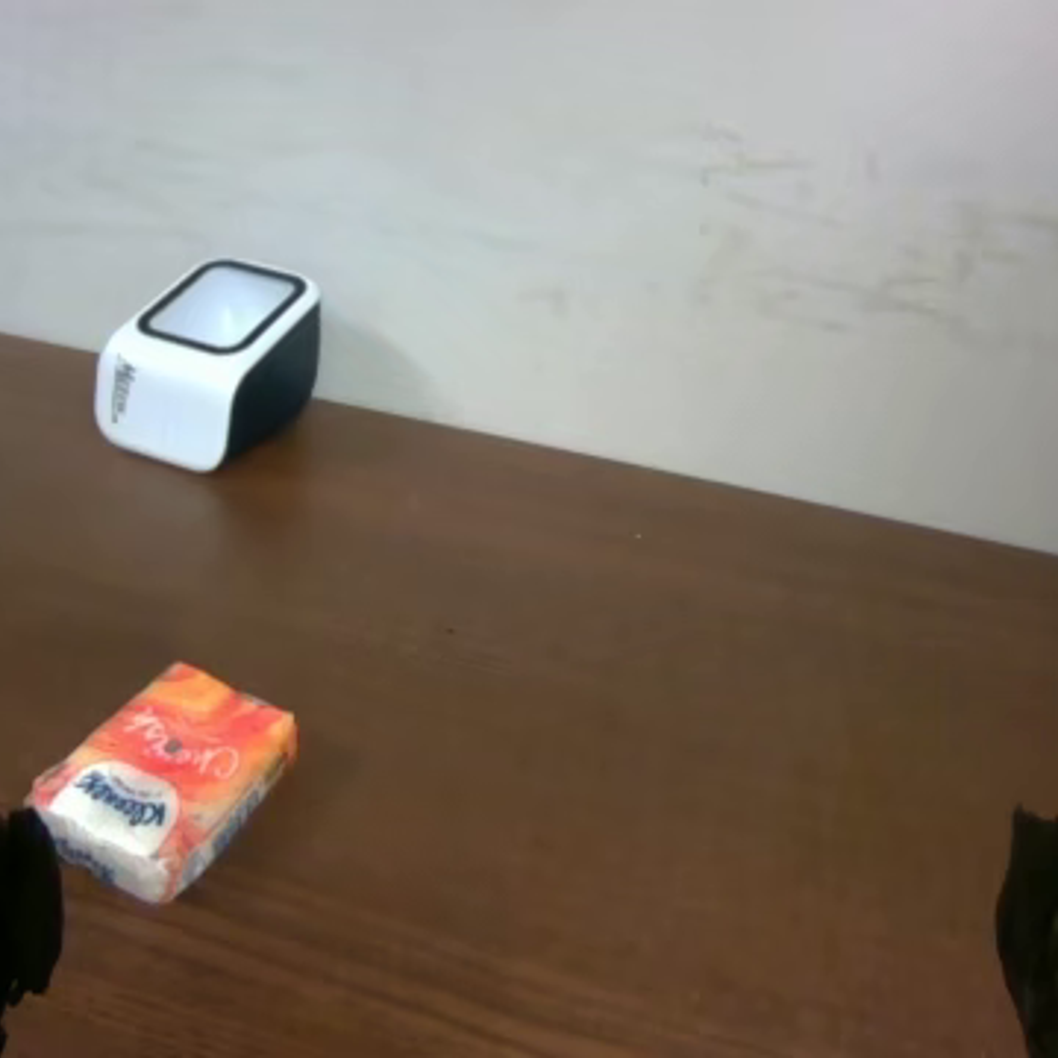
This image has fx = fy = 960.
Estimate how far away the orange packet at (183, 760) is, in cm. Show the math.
True span ≈ 7.5 cm
Opposite edges: (81, 862), (248, 696)
Span in pixels = sqrt((248 - 81)^2 + (862 - 696)^2) = 235 px
Distance = focal length * true span / span in pixels = 960 * 7.5 / 235 = 30.6 cm
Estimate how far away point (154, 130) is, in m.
0.601
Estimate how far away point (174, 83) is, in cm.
58.5
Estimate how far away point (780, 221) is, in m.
0.552
